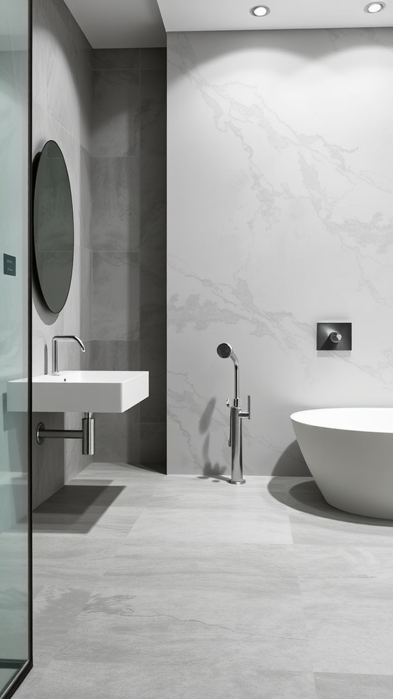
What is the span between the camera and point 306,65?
3.79 meters

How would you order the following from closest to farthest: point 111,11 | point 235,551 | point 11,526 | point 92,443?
point 11,526, point 235,551, point 92,443, point 111,11

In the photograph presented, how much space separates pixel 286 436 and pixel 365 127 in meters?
1.85

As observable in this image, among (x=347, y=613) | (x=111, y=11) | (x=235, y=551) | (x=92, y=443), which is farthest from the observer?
(x=111, y=11)

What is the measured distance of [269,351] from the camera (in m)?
3.86

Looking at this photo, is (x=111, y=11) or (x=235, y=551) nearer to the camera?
(x=235, y=551)

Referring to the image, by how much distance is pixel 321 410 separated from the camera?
143 inches

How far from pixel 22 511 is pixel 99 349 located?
2.67 metres

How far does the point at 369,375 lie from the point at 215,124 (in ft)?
5.67

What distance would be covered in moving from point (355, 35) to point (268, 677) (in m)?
3.46

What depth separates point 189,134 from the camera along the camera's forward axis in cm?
385

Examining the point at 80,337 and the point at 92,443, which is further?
the point at 80,337

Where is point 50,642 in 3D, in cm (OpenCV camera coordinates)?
(-41, 83, 185)

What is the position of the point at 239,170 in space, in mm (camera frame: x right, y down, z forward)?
(250, -1048, 3834)

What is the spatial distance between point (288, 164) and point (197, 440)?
1714 mm

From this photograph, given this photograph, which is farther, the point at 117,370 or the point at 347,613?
the point at 117,370

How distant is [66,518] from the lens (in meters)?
3.04

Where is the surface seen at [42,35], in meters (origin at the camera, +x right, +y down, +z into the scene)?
(-0.77, -1.56, 3.25)

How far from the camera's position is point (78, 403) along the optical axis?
2668mm

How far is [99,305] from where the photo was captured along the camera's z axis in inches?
168

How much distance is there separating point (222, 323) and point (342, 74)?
5.24 feet

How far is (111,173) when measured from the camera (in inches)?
167

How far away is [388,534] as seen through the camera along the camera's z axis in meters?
2.81
